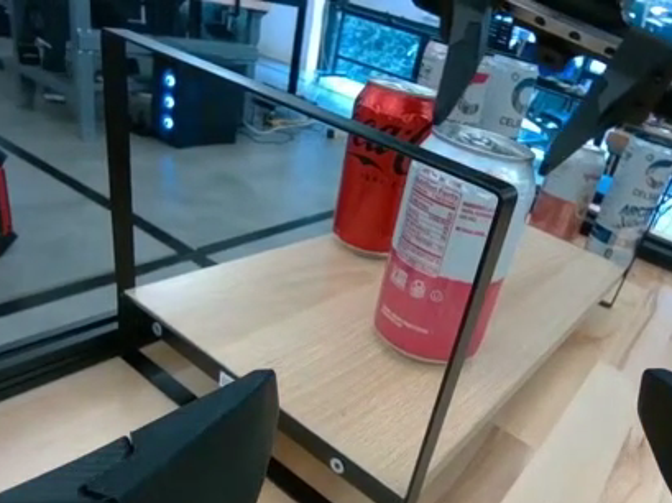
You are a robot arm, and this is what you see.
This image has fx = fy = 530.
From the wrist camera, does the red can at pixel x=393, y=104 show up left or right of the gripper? Left, I think.
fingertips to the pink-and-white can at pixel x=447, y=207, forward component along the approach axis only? Something like 7.0 in.
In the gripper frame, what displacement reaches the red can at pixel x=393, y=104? Go 0.9 in to the left, 2.3 in up and 11.0 in forward.
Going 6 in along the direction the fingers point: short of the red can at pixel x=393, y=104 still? Yep
